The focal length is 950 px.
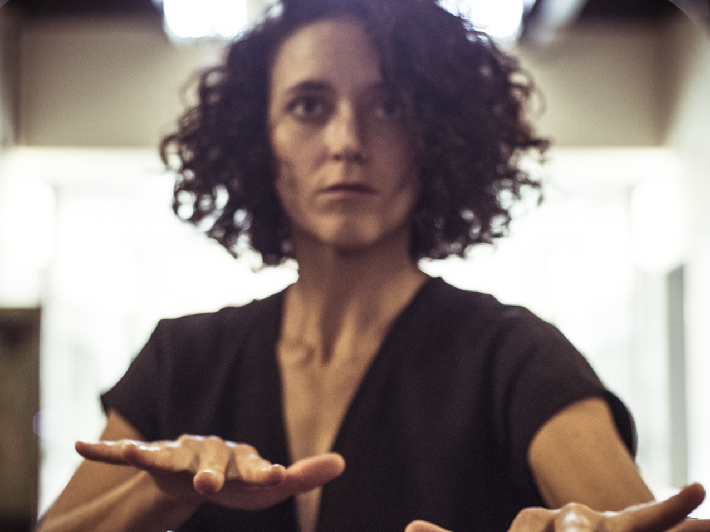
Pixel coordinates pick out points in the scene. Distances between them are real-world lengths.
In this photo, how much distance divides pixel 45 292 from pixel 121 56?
1.92 m

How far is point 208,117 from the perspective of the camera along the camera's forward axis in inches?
54.1

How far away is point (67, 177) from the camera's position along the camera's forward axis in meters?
6.91

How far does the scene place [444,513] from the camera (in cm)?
101

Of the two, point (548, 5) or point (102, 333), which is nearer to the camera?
point (548, 5)

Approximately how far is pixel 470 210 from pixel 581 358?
320 mm

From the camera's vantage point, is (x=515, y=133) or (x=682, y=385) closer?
(x=515, y=133)

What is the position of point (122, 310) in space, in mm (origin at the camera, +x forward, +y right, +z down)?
(8495, -2077, 402)

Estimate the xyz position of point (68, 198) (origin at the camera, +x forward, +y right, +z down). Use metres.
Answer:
(7.62, -2.29, -0.54)

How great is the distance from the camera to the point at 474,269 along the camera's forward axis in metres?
8.75

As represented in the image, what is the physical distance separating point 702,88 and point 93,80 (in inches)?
155

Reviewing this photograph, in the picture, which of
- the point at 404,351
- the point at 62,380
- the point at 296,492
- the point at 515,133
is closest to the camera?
the point at 296,492

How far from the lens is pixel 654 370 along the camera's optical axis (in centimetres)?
727

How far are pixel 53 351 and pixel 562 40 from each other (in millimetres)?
4384

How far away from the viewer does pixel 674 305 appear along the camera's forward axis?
22.5ft

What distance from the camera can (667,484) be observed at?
7018 mm

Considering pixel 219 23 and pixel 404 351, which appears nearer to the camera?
pixel 404 351

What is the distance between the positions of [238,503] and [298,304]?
35 centimetres

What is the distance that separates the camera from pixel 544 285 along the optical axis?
8.90m

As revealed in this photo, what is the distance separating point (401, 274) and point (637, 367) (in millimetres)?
6968

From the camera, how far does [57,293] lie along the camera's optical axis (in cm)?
730

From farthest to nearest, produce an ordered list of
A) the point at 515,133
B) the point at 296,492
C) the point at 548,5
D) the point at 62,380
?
the point at 62,380 > the point at 548,5 > the point at 515,133 > the point at 296,492

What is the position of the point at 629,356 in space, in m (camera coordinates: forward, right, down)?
(7.91, 2.30, 0.76)
